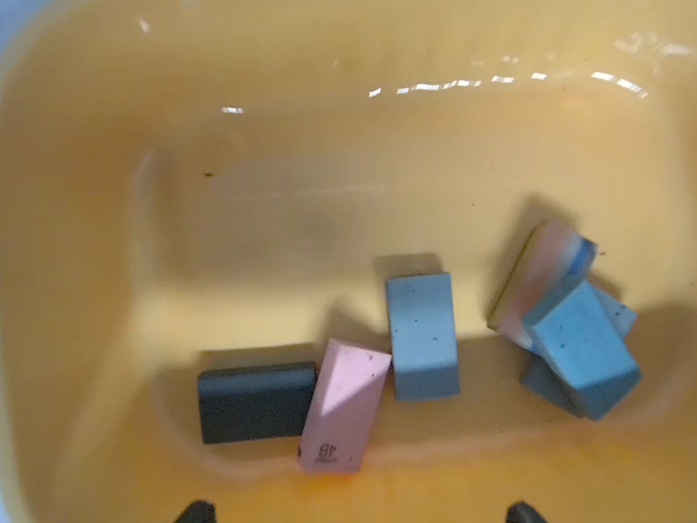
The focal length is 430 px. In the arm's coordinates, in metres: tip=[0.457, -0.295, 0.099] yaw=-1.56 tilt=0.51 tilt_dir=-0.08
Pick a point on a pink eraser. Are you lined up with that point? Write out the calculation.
Pink eraser: at (347, 384)
Going straight down, the gripper lands at: (356, 407)
Error right in the image ≈ -0.003 m
Error up in the image ≈ 0.008 m
Image right, in the arm's axes = (cos(yaw), sin(yaw)) = (cos(-1.56), sin(-1.56)) = (0.011, -1.000)
Image up, in the arm's axes = (-sin(yaw), cos(yaw)) = (1.000, 0.011)
Move = error right · image right + error up · image up = -0.003 · (0.011, -1.000) + 0.008 · (1.000, 0.011) = (0.008, 0.003) m
New position = tip + move = (0.457, -0.295) + (0.008, 0.003) = (0.465, -0.292) m
Distance to move = √(0.008² + 0.003²) = 0.009 m
Lined up (within 0.02 m)? 0.009 < 0.02, so yes
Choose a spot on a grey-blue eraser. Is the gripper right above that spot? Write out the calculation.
Grey-blue eraser: at (421, 295)
Going straight down, the gripper lands at: (356, 407)
Error right in the image ≈ 0.023 m
Error up in the image ≈ 0.037 m
Image right, in the arm's axes = (cos(yaw), sin(yaw)) = (cos(-1.56), sin(-1.56)) = (0.011, -1.000)
Image up, in the arm's axes = (-sin(yaw), cos(yaw)) = (1.000, 0.011)
Move = error right · image right + error up · image up = 0.023 · (0.011, -1.000) + 0.037 · (1.000, 0.011) = (0.037, -0.023) m
New position = tip + move = (0.457, -0.295) + (0.037, -0.023) = (0.494, -0.318) m
Distance to move = √(0.037² + (-0.023)²) = 0.044 m
Lined up (within 0.02 m)? 0.044 ≥ 0.02, so no
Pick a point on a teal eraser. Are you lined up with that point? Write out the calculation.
Teal eraser: at (571, 330)
Going straight down, the gripper lands at: (356, 407)
Error right in the image ≈ 0.073 m
Error up in the image ≈ 0.026 m
Image right, in the arm's axes = (cos(yaw), sin(yaw)) = (cos(-1.56), sin(-1.56)) = (0.011, -1.000)
Image up, in the arm's axes = (-sin(yaw), cos(yaw)) = (1.000, 0.011)
Move = error right · image right + error up · image up = 0.073 · (0.011, -1.000) + 0.026 · (1.000, 0.011) = (0.027, -0.073) m
New position = tip + move = (0.457, -0.295) + (0.027, -0.073) = (0.484, -0.368) m
Distance to move = √(0.027² + (-0.073)²) = 0.078 m
Lined up (within 0.02 m)? 0.078 ≥ 0.02, so no
